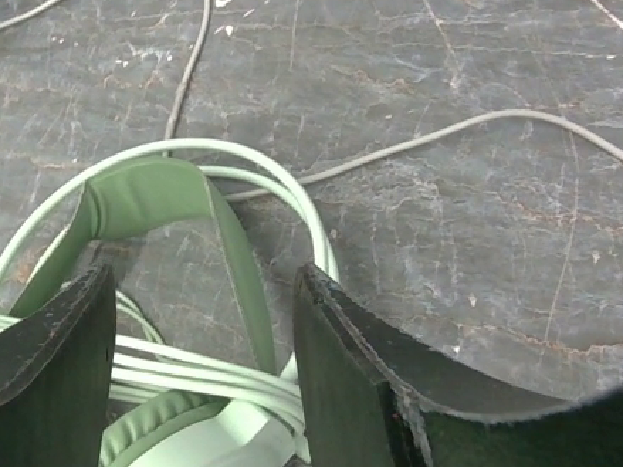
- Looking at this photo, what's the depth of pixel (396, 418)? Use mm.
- That's 70 mm.
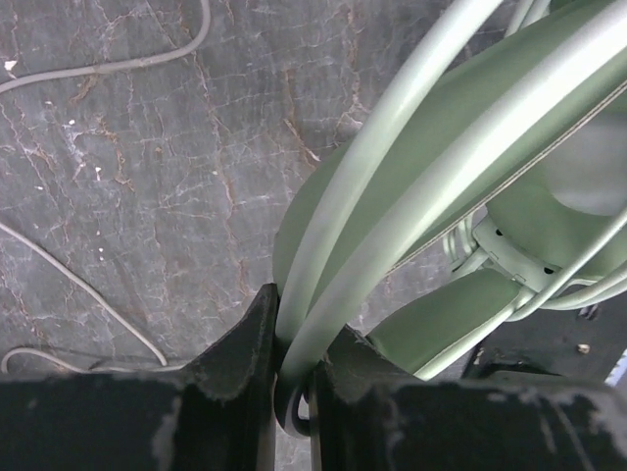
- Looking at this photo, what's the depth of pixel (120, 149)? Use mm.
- That's 259 mm.
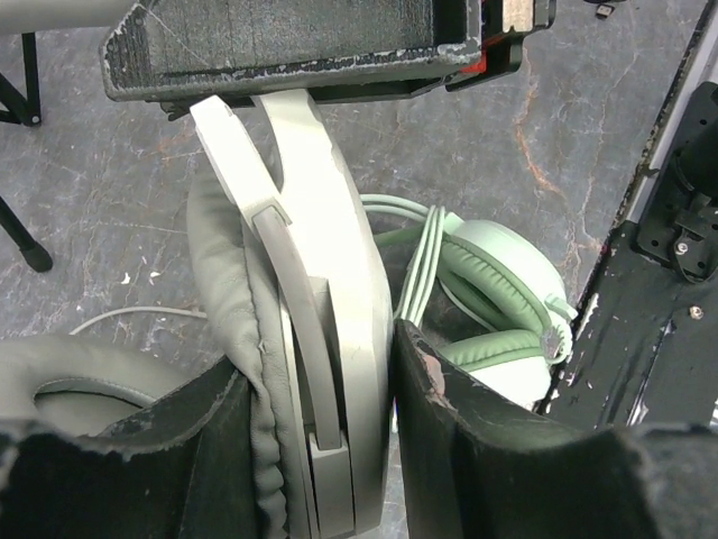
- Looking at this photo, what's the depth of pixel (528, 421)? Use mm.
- That's 78 mm.
